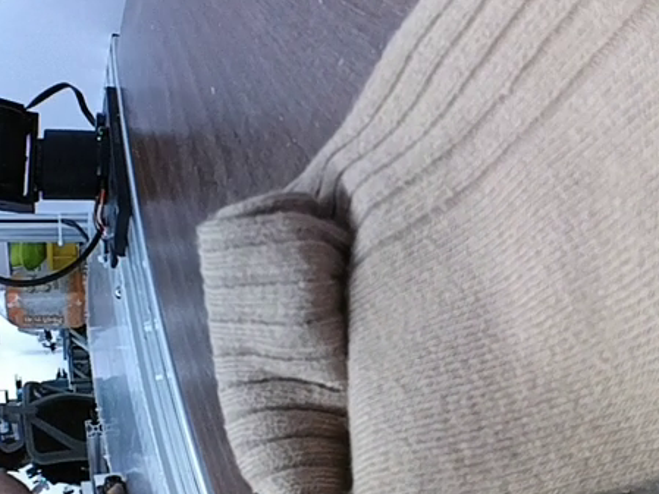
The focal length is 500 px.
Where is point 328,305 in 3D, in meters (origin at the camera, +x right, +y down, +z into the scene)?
(0.000, 0.010, 0.081)

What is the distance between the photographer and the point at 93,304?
618mm

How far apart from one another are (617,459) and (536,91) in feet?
0.152

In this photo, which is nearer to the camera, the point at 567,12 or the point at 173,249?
the point at 567,12

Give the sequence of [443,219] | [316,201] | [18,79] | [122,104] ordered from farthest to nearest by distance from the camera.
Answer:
[18,79] → [122,104] → [316,201] → [443,219]

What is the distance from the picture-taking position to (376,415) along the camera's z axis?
7.1 cm

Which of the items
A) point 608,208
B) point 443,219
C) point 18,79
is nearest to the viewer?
point 608,208

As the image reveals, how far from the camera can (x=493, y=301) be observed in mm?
62

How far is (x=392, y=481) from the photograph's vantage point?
0.067m

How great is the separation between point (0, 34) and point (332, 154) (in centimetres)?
58.6

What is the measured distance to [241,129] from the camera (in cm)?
15.2

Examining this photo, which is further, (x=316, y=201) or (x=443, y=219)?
(x=316, y=201)

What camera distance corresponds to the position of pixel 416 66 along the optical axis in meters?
0.075

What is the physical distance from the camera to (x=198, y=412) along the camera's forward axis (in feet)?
0.660

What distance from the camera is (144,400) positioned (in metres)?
0.297

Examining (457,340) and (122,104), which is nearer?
(457,340)

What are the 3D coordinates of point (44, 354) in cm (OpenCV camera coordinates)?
(-191.4, 72.9, 292.9)

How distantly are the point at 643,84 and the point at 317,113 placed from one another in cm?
7.6

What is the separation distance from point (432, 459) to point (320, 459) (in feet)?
0.069

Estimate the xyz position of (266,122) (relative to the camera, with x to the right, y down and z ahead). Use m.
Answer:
(-0.017, -0.035, 0.135)

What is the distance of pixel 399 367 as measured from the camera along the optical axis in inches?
2.78

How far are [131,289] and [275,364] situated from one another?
0.288 meters
